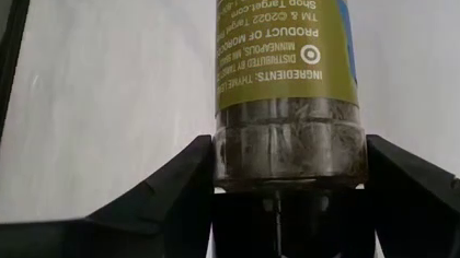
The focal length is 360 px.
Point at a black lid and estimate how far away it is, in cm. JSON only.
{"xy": [291, 234], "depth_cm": 7.9}
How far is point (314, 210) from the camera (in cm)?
8.0
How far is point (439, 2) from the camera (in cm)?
34.7
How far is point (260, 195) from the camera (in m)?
0.082
